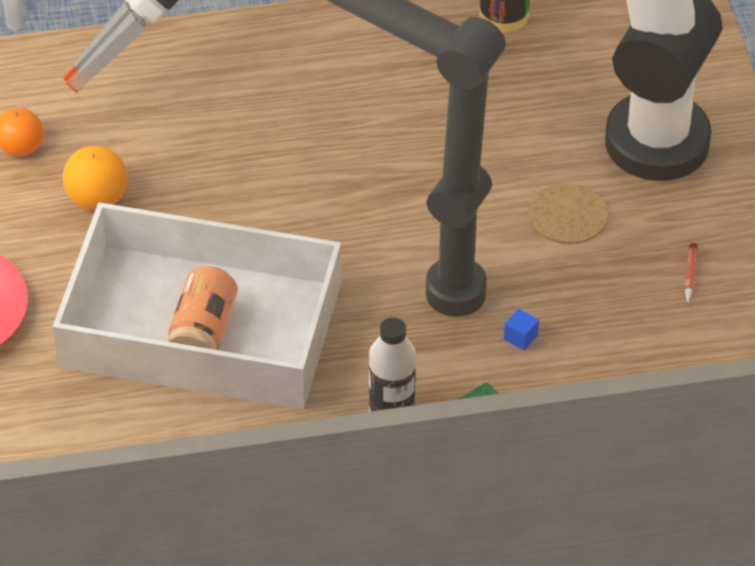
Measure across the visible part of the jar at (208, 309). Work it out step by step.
Real size ~ 6.3 cm
Endpoints: (178, 300), (228, 316)
Size in the image = sqrt((228 - 178)**2 + (316 - 300)**2) = 52 px
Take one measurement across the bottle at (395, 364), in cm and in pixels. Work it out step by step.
Real size ~ 5.3 cm
Endpoints: (369, 364), (415, 364)
Size in the image = 415 - 369 = 46 px
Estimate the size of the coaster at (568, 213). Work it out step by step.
Real size ~ 9.7 cm
Endpoints: (528, 213), (607, 213)
Size in the image = 607 - 528 = 79 px
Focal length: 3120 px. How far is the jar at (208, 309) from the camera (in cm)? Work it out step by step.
Depth = focal length * real size / size in the image = 3120 * 6.3 / 52 = 378.0 cm
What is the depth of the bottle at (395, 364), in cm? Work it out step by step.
Depth = focal length * real size / size in the image = 3120 * 5.3 / 46 = 359.5 cm
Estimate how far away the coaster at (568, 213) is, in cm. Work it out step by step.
Depth = focal length * real size / size in the image = 3120 * 9.7 / 79 = 383.1 cm
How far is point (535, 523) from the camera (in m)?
3.217
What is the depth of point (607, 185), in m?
3.894
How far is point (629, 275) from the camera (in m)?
3.796
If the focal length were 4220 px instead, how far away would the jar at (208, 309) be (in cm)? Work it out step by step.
Depth = focal length * real size / size in the image = 4220 * 6.3 / 52 = 511.3 cm
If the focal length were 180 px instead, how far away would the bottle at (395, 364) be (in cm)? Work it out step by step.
Depth = focal length * real size / size in the image = 180 * 5.3 / 46 = 20.7 cm
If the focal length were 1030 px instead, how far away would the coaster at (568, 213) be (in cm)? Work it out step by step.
Depth = focal length * real size / size in the image = 1030 * 9.7 / 79 = 126.5 cm
